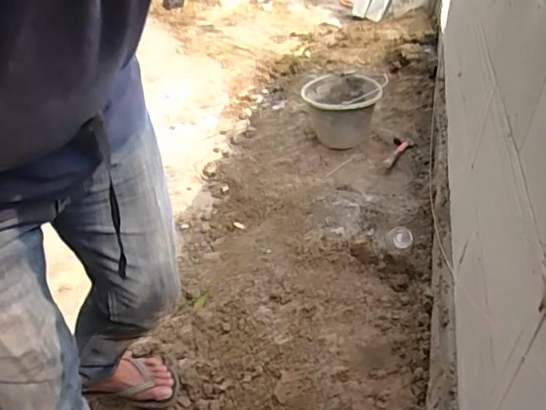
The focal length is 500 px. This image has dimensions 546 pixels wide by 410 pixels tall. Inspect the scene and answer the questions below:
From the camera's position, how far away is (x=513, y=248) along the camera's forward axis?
0.652m

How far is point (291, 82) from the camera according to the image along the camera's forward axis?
2.385 m

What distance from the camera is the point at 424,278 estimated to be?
1236 millimetres

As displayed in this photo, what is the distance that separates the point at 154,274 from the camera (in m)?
0.794

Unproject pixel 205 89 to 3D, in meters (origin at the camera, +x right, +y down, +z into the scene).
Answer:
(-0.317, -0.544, 2.378)

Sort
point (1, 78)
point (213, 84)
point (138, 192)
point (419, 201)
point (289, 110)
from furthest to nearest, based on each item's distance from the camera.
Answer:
1. point (213, 84)
2. point (289, 110)
3. point (419, 201)
4. point (138, 192)
5. point (1, 78)

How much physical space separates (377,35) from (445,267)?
6.204 feet

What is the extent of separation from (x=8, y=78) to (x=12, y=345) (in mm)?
465

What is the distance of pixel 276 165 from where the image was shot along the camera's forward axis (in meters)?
1.780

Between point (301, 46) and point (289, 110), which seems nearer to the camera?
point (289, 110)

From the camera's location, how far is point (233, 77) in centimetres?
250.4

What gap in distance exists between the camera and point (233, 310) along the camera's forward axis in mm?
1326

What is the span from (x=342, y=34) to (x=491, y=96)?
1964 millimetres

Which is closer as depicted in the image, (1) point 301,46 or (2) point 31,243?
(2) point 31,243

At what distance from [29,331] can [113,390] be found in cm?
50.5

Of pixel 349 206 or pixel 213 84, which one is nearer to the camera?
pixel 349 206

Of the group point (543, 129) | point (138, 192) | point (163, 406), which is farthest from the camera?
point (163, 406)

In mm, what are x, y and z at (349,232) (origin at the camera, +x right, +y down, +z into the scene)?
(221, 79, 1427)

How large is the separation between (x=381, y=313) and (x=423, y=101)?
1126 mm

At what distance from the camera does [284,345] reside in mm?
1185

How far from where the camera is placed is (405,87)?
213.8cm

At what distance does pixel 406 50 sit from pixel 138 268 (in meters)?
1.918

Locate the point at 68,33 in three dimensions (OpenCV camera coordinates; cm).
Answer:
(-12.6, -10.6, 31.9)
